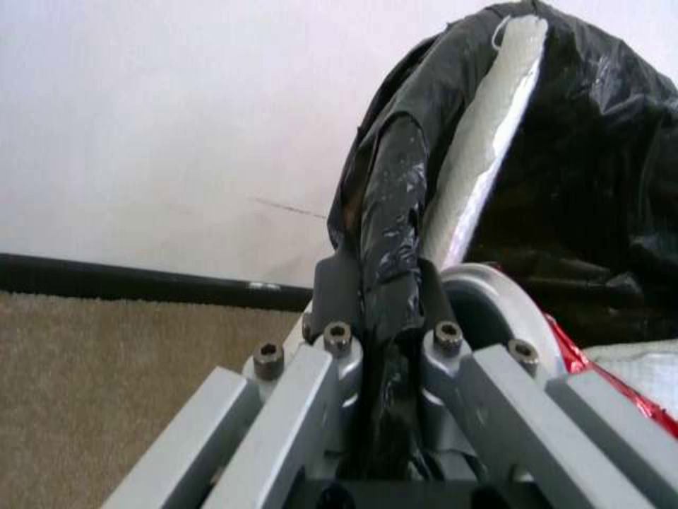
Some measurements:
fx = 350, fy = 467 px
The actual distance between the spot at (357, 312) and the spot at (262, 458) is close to 1.6 inches.
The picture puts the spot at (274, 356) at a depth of 3.4 inches.
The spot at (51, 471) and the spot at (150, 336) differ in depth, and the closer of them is the spot at (51, 471).
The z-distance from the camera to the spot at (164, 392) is 18.9 inches.
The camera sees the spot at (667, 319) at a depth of 7.7 inches.
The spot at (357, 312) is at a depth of 3.7 inches.
